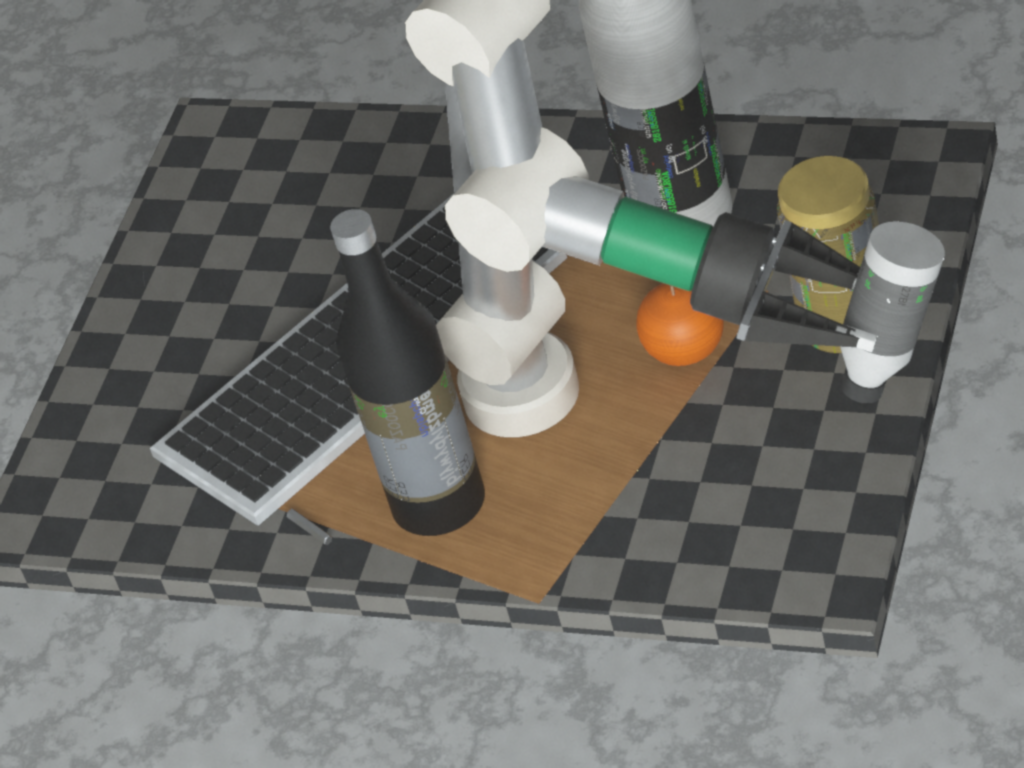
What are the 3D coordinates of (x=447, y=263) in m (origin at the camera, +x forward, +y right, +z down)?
(2.772, -0.054, -0.100)

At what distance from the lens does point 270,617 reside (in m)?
3.545

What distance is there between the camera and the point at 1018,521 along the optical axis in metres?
3.435

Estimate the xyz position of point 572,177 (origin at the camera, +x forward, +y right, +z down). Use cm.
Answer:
(233.9, 4.2, -14.5)

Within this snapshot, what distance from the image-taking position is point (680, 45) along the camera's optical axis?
8.588 ft

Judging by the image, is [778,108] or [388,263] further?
[778,108]

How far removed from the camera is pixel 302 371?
2.716 metres

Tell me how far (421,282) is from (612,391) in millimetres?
209

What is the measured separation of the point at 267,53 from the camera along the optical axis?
4.207 metres

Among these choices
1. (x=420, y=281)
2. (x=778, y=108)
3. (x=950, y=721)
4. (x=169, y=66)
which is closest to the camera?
(x=420, y=281)

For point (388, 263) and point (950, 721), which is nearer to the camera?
point (388, 263)

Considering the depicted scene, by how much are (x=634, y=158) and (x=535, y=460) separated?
0.266 metres

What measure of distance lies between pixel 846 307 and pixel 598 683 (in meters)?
0.899

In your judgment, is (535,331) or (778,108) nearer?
(535,331)

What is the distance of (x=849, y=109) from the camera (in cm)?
392.2

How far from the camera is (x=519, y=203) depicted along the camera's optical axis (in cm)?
231.0

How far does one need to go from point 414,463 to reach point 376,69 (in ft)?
5.518

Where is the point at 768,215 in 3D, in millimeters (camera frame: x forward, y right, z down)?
(2762, 213, -140)

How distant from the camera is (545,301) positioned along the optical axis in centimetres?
259.2

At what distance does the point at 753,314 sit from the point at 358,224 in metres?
0.308

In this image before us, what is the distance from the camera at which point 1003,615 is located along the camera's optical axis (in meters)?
3.353

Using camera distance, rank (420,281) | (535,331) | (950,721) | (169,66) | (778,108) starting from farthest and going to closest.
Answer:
(169,66)
(778,108)
(950,721)
(420,281)
(535,331)

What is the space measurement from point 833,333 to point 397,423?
1.231 feet
